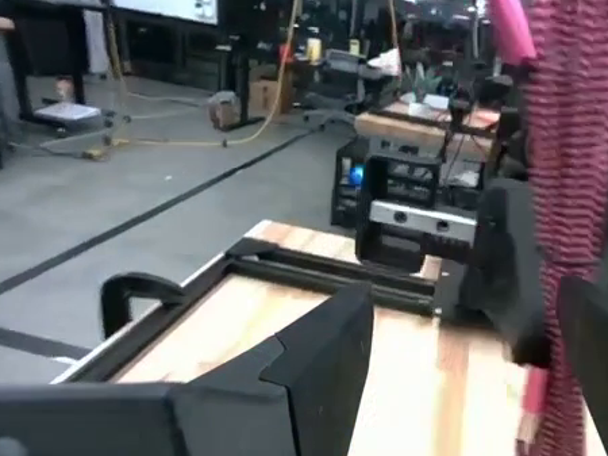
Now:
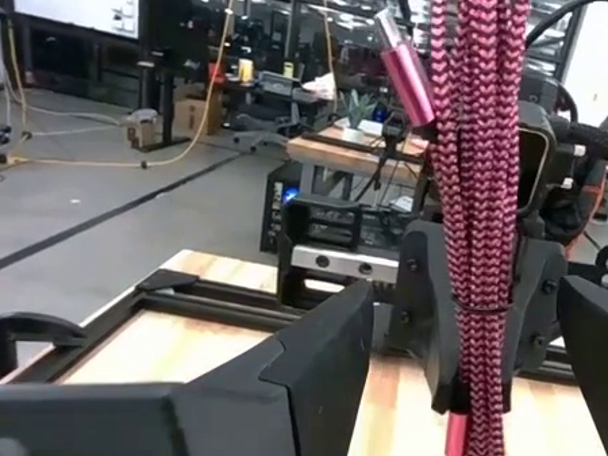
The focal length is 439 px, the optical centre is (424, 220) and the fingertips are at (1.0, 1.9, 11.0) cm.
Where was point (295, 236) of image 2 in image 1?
[374, 191]
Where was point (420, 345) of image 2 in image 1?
[497, 305]
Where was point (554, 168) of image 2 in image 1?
out of view
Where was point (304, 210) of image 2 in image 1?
[383, 165]
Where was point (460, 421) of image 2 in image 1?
[541, 374]
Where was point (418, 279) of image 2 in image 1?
[497, 236]
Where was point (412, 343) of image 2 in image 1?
[488, 303]
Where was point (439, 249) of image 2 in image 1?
[522, 205]
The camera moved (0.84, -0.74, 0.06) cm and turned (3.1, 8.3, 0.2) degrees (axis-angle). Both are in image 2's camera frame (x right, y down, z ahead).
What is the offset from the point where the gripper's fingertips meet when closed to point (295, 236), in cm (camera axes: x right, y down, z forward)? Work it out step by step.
In image 1: (374, 191)
Lens distortion: small, but there's too little parallax to triangulate reliably
Depth: about 20.4 cm
Right of the camera = (x - centre x) * depth / focal length = (295 - 424) * 20.4 / 439 = -6.0 cm
Down from the camera = (y - centre y) * depth / focal length = (236 - 220) * 20.4 / 439 = 0.7 cm
Offset = (right, down, depth) - fingertips = (-6.0, 0.7, 20.4) - (1.0, 1.9, 11.0) = (-7.0, -1.2, 9.4) cm
Between the fingers? no
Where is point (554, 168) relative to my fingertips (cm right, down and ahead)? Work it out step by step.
In image 1: out of view, so can't triangulate
Depth: about 20.6 cm
Right of the camera = (x - centre x) * depth / focal length = (554 - 424) * 20.6 / 439 = 6.1 cm
Down from the camera = (y - centre y) * depth / focal length = (168 - 220) * 20.6 / 439 = -2.4 cm
Offset = (right, down, depth) - fingertips = (6.1, -2.4, 20.6) - (1.0, 1.9, 11.0) = (5.1, -4.3, 9.6) cm
Between the fingers? no
